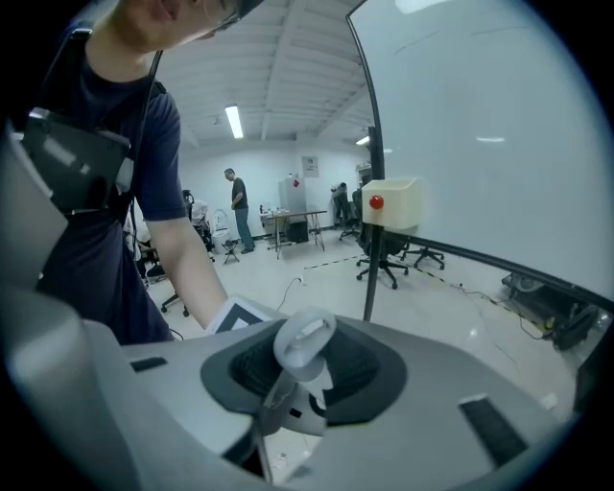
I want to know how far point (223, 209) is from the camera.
Maybe 3.43 m.

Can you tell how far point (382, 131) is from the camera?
Close to 0.31 m.

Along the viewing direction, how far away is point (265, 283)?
Close to 1.76 m.

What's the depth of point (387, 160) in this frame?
It's about 0.33 m away.

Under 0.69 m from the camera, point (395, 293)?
No.

